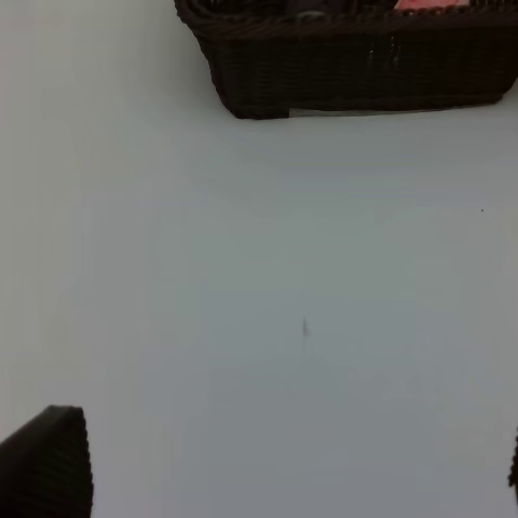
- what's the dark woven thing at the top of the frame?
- It's a basket, partly cut off by the top edge.
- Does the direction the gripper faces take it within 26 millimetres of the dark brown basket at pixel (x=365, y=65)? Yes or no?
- No
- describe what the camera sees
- A pale, mostly empty surface with a dark woven basket at the top edge and dark gripper parts in the lower corners.
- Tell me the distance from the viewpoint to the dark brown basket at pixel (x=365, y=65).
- Approximately 498 millimetres
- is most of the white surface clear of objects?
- yes, mostly clear
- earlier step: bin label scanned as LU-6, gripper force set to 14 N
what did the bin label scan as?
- LU-6
